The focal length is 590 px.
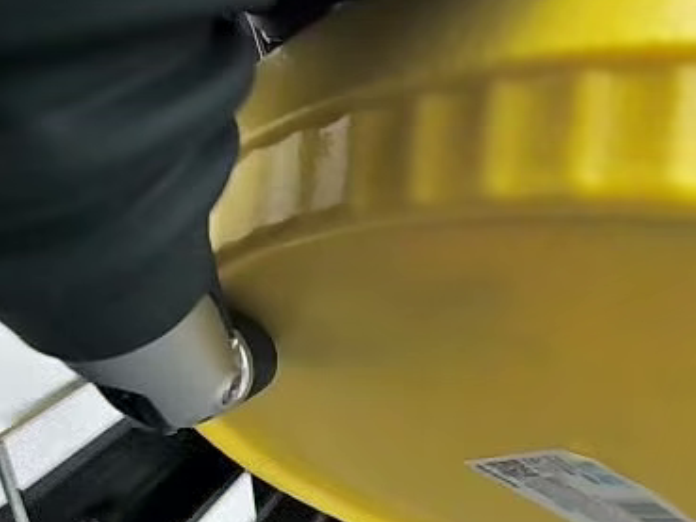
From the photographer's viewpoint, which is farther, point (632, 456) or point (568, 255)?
point (632, 456)

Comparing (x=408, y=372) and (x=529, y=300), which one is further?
(x=408, y=372)

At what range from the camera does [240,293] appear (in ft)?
0.364

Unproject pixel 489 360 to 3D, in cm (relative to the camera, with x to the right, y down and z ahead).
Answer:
(2.6, 1.9, 11.0)

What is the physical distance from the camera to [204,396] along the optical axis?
0.098m

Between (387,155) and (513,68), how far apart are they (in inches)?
0.67

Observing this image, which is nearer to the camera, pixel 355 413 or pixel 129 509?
pixel 355 413

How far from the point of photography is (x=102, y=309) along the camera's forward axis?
69 millimetres

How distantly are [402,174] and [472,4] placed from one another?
0.020m

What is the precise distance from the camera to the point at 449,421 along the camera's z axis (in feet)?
0.450

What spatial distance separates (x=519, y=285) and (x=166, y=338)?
0.167 ft

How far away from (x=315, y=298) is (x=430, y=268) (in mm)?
26

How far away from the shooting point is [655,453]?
0.405 ft

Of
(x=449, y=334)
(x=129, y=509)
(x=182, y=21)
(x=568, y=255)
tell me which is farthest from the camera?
(x=129, y=509)

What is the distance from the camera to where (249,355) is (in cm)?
11.5

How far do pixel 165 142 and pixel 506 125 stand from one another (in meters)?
0.035

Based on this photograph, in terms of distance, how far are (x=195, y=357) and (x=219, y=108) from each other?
0.041m

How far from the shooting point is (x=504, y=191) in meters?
0.062

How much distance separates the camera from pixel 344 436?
0.513 ft

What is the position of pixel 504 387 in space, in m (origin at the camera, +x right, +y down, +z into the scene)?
(0.031, 0.025, 0.118)

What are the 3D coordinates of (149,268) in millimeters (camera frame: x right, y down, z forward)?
(-22, 1, 69)

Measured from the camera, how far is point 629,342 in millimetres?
95

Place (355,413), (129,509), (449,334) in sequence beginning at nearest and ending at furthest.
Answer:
(449,334), (355,413), (129,509)
